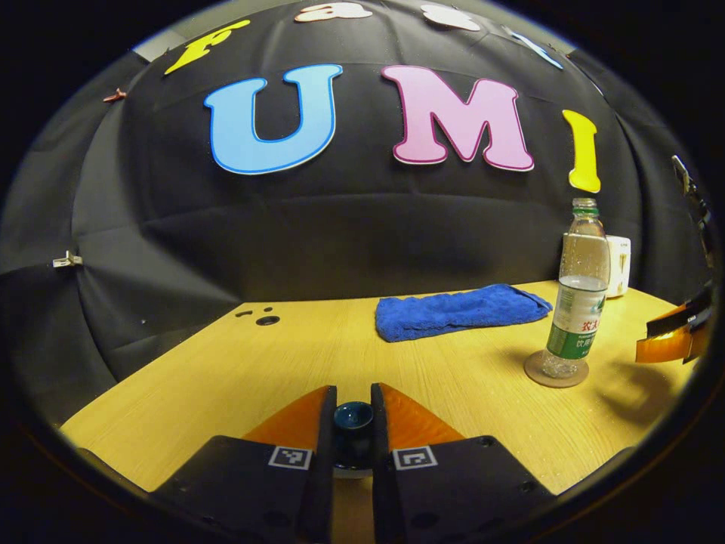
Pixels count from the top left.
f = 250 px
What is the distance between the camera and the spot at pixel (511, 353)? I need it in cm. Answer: 27 cm
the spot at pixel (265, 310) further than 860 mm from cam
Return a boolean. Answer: false
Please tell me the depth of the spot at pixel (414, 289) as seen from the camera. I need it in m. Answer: 0.57 m
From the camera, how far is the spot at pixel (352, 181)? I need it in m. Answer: 0.46 m
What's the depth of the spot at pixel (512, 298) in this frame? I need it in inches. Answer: 17 in
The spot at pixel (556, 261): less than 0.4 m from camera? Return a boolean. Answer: false
